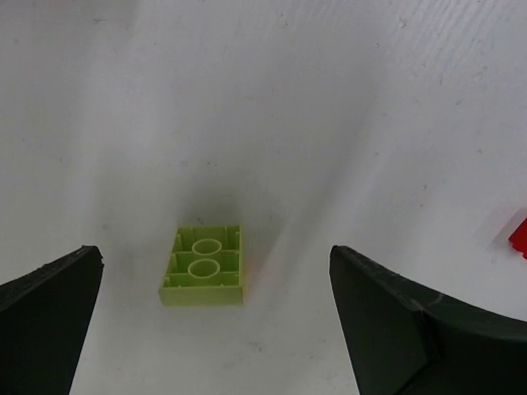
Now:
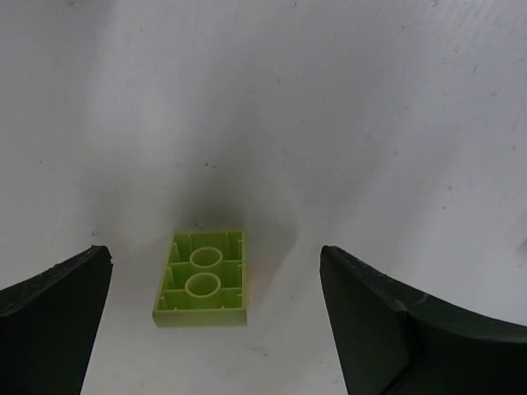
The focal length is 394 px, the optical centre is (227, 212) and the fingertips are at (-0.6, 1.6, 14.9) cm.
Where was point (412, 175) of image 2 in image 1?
[392, 175]
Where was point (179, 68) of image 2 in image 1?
[186, 78]
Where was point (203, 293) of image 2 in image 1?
[204, 274]
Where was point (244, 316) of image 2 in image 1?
[240, 295]
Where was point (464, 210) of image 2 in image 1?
[440, 207]
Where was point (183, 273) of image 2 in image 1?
[185, 260]
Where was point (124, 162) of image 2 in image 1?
[134, 161]
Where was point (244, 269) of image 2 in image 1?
[241, 257]
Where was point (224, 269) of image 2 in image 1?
[222, 257]
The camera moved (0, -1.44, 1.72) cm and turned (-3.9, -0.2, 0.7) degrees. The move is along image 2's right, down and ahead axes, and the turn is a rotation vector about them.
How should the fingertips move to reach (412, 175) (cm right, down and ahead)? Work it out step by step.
Match in image 1: (392, 175)
Lens distortion: small
Corrected for the turn = (392, 175) rotated by (3.9, 0.2, -0.7) degrees = (394, 146)
Shift in y = 146 - 175 = -29 px
Pixels from centre = 146 - 212 = -66 px
Depth = (focal length * move down - pixels from centre * move ahead) / shift = (394 * (-1.44) - (-66) * 1.72) / (-29) = (-567.36 - (-113.52)) / (-29) = -453.84 / (-29) = 15.6 cm
Right of the camera = (x - centre x) * depth / focal length = (412 - 227) * 15.6 / 394 = 7.3 cm
Down from the camera = (y - centre y) * depth / focal length = (175 - 212) * 15.6 / 394 = -1.5 cm
From the fingertips = (right, down, depth) - fingertips = (7.3, -1.5, 15.6) - (-0.6, 1.6, 14.9) = (7.9, -3.1, 0.7) cm
If I closed now, would that point be between the fingertips? no
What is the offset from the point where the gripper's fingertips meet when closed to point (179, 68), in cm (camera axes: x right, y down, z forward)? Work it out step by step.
Match in image 1: (186, 78)
Lens distortion: small
Corrected for the turn = (186, 78) rotated by (3.9, 0.2, -0.7) degrees = (184, 48)
Shift in y = 48 - 68 = -20 px
Pixels from centre = 48 - 212 = -164 px
Depth = (focal length * move down - pixels from centre * move ahead) / shift = (394 * (-1.44) - (-164) * 1.72) / (-20) = (-567.36 - (-282.08)) / (-20) = -285.28 / (-20) = 14.3 cm
Right of the camera = (x - centre x) * depth / focal length = (179 - 227) * 14.3 / 394 = -1.7 cm
Down from the camera = (y - centre y) * depth / focal length = (68 - 212) * 14.3 / 394 = -5.2 cm
From the fingertips = (right, down, depth) - fingertips = (-1.7, -5.2, 14.3) - (-0.6, 1.6, 14.9) = (-1.1, -6.8, -0.6) cm
If I closed now, would that point be between the fingertips? no
